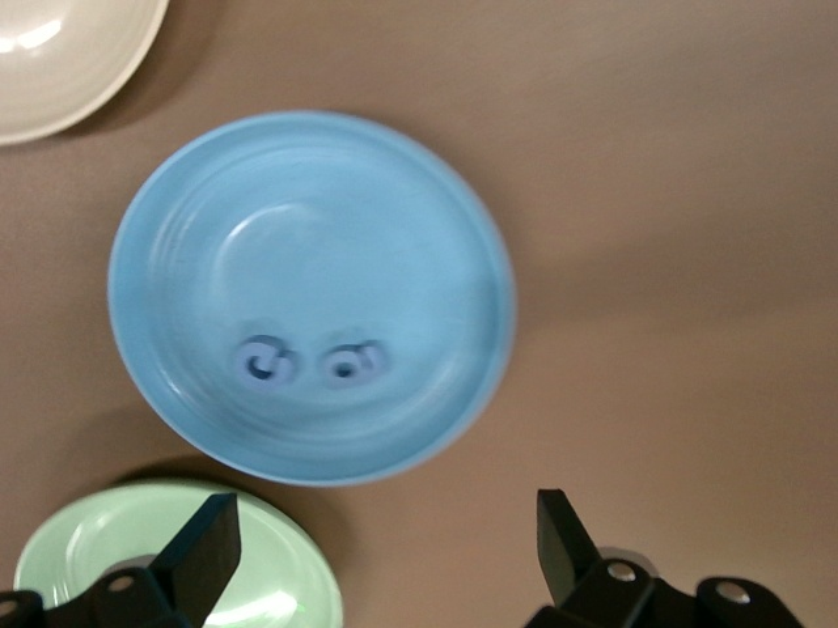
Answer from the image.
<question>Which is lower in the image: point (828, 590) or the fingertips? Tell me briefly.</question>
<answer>In the image, point (828, 590) appears lower than the fingertips.</answer>
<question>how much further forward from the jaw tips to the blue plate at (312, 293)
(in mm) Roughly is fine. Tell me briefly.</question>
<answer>115 mm ahead.</answer>
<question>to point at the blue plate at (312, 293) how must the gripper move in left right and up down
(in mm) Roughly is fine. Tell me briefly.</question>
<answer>47 mm left and 59 mm up, roughly.</answer>
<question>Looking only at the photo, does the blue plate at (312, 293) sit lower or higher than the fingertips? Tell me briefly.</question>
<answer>In the photo, the blue plate at (312, 293) appears higher than the fingertips.</answer>
